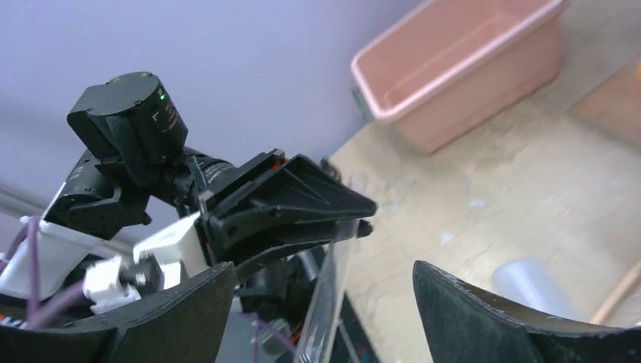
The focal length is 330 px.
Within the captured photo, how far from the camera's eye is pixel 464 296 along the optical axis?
0.308 ft

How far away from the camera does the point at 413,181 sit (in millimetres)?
577

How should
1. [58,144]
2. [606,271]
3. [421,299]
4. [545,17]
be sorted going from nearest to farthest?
[421,299] < [606,271] < [545,17] < [58,144]

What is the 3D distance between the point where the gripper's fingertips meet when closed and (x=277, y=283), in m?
0.35

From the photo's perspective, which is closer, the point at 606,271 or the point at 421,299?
the point at 421,299

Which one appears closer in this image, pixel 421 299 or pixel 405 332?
pixel 421 299

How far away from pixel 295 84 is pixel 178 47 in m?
0.21

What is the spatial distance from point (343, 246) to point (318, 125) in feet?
1.66

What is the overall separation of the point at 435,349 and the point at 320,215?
14.6 centimetres

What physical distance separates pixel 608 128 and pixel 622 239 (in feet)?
0.49

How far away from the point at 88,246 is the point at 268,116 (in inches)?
16.07

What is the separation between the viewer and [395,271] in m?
0.51

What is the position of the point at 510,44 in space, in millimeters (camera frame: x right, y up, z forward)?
(243, 186, 428)

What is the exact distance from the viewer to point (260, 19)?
0.56 meters

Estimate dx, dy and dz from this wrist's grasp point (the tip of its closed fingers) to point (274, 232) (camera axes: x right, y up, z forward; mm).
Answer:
(-37, 0, 107)

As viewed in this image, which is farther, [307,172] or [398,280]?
[398,280]

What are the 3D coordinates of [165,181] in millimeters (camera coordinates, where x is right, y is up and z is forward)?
(-141, 3, 287)

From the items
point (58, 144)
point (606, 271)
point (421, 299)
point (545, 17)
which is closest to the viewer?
point (421, 299)

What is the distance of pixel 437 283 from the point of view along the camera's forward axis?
11.5 centimetres

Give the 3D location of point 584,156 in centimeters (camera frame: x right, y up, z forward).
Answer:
(34.2, 3.8, 42.9)

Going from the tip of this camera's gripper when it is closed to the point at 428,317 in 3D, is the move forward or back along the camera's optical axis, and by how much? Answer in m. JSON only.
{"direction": "back", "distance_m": 0.023}

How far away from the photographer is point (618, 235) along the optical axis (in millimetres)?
367

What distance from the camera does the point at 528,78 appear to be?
0.49 m

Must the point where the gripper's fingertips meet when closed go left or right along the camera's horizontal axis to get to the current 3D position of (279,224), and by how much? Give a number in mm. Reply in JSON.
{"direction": "left", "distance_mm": 32}

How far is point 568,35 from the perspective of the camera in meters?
0.54

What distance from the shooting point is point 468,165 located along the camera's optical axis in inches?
20.75

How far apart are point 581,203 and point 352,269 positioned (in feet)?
1.11
